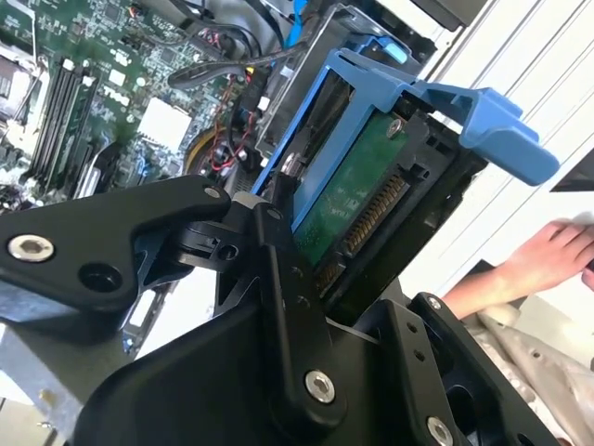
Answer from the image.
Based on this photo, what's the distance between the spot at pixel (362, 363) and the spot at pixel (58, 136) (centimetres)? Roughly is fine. 42
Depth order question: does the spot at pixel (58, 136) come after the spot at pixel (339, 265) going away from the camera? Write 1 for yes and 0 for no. 1
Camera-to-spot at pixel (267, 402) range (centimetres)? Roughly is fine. 7
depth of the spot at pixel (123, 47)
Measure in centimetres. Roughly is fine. 36
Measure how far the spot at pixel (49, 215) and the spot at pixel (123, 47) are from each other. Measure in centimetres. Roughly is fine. 36
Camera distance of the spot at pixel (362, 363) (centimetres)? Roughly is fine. 9
